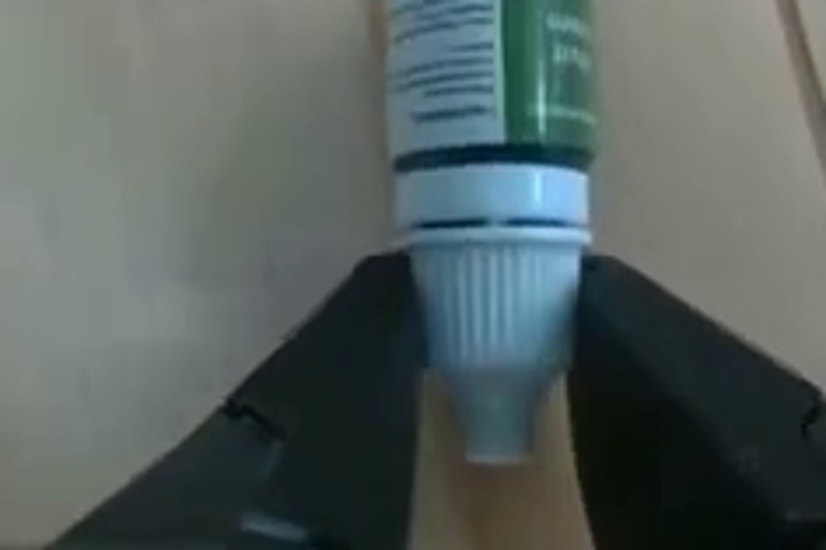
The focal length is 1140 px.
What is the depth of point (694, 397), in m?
0.078
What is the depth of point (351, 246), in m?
0.115
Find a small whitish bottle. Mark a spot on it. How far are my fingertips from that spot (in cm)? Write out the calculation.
Where the fingertips would meet: pixel (513, 318), depth ≈ 10.9 cm
Small whitish bottle: pixel (491, 47), depth ≈ 9.9 cm
Forward = object depth − fingertip depth = 9.9 − 10.9 = -1.0 cm
Right of the fingertips ≈ -0.3 cm
Down from the fingertips ≈ -2.5 cm
Distance = √(forward² + right² + down²) = √((-1.0)² + (-0.3)² + (-2.5)²) = 2.7 cm
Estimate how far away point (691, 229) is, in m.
0.115
